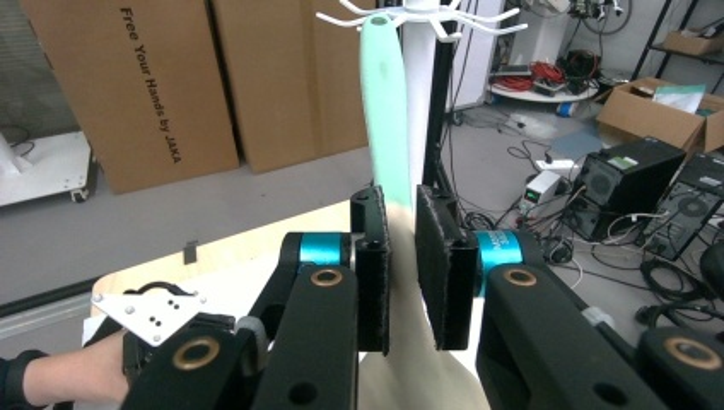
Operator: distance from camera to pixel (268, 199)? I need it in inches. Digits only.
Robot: 72
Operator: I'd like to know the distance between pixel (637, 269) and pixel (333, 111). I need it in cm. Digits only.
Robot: 155
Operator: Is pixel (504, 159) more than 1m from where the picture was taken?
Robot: yes
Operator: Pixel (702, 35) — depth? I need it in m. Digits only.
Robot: 2.10
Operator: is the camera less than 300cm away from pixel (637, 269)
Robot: yes
